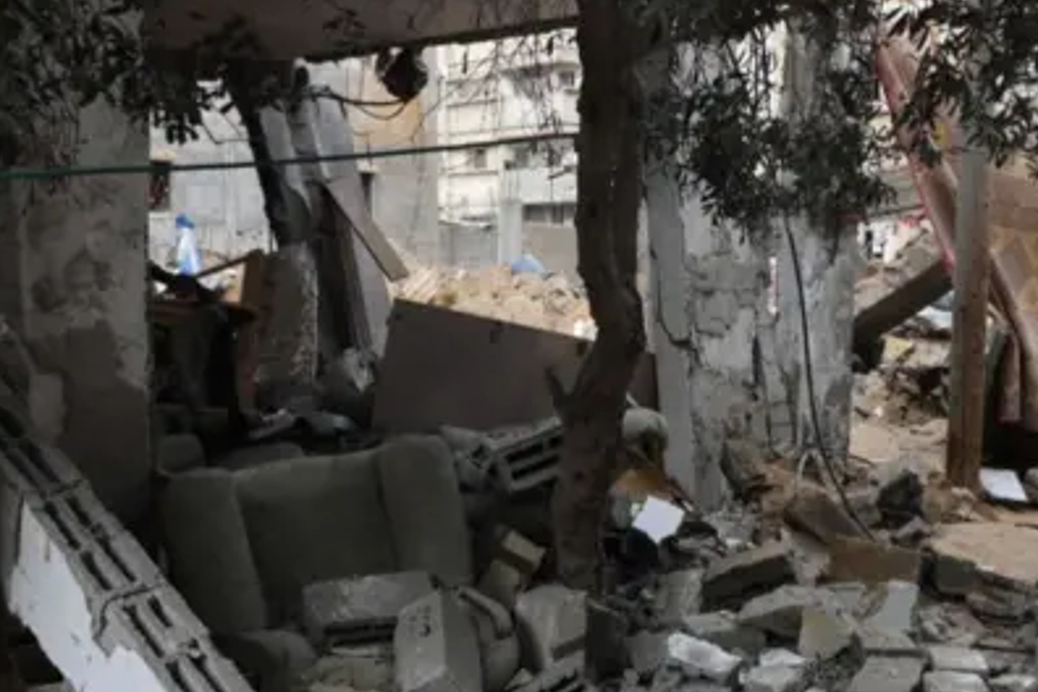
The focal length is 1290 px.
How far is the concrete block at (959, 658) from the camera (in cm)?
467.6
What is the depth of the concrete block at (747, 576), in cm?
554.3
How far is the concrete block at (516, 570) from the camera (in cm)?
495.3
